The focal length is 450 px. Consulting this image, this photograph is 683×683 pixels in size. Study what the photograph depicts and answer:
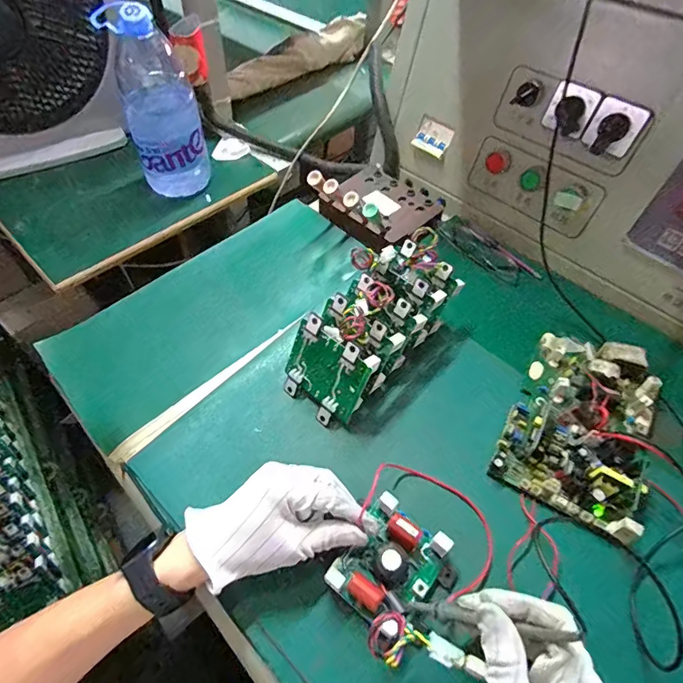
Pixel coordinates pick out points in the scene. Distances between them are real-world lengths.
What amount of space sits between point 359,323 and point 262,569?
0.224m

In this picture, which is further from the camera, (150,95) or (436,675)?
(150,95)

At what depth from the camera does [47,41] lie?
0.675 m

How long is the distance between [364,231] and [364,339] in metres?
0.227

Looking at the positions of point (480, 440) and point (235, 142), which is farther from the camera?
point (235, 142)

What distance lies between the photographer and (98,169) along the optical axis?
74.7 centimetres

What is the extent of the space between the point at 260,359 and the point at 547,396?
12.11 inches

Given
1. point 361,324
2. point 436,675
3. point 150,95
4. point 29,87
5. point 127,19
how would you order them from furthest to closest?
point 29,87
point 150,95
point 127,19
point 361,324
point 436,675

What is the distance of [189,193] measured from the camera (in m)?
0.713

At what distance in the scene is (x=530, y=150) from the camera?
0.562 metres

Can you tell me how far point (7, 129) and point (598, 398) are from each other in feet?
3.201

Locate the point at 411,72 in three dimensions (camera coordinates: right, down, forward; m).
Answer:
(0.094, -0.366, 0.617)

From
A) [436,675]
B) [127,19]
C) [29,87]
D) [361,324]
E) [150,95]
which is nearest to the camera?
[436,675]

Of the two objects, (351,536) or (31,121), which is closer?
(351,536)

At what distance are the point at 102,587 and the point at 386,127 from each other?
0.664 meters

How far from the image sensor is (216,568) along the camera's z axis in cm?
33.3

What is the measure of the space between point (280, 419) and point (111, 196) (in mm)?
530

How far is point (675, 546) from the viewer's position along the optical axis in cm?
40.1

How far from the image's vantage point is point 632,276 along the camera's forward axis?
542 millimetres

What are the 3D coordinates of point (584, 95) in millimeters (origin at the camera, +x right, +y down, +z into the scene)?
(262, -267, 504)

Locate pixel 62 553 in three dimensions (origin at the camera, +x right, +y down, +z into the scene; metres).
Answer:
(-0.452, 0.342, 0.700)

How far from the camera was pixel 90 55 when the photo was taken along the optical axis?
70.8 centimetres

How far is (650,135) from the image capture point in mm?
478
